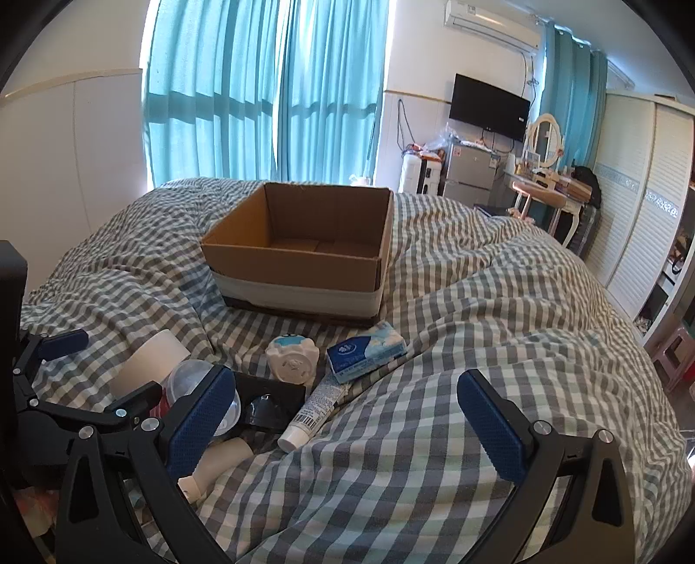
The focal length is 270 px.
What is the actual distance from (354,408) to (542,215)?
8.867ft

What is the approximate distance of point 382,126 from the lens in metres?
1.98

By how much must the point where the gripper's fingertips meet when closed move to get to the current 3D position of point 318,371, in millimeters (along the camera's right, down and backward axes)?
(-32, 47, -140)

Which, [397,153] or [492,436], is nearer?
[492,436]

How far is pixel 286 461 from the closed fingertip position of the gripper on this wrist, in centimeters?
9.3

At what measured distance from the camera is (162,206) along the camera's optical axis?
455 millimetres

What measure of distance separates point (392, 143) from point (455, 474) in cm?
240.2

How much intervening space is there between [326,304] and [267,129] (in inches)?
86.57

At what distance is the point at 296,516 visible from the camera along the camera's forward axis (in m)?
0.12

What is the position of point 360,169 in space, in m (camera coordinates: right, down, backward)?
(0.115, -1.142, -2.315)

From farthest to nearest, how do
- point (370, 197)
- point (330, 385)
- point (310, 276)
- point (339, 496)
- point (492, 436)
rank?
1. point (370, 197)
2. point (310, 276)
3. point (330, 385)
4. point (339, 496)
5. point (492, 436)

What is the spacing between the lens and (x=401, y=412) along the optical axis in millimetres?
161

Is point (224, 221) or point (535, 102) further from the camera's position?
point (535, 102)

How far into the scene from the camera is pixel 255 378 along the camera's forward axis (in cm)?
22.0

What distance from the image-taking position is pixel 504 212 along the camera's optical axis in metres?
1.56

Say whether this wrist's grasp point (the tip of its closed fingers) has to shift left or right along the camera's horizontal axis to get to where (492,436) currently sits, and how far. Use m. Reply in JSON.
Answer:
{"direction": "right", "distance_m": 0.047}

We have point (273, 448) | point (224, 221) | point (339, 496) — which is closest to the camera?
point (339, 496)

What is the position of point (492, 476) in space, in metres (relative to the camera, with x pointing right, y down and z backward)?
(0.072, 0.092, -0.095)

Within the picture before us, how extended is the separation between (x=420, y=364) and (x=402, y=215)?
0.40 meters

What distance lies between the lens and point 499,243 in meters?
0.52

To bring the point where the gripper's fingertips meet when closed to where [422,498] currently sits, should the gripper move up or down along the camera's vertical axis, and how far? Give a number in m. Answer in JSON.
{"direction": "down", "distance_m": 0.066}

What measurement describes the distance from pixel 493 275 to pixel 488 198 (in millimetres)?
1884

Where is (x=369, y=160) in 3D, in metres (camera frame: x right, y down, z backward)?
(0.196, -1.194, -2.229)

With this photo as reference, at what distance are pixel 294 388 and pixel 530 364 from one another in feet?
0.65

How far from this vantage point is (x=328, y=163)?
7.497ft

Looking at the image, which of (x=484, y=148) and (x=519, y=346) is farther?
(x=484, y=148)

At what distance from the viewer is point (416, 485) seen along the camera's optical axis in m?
0.11
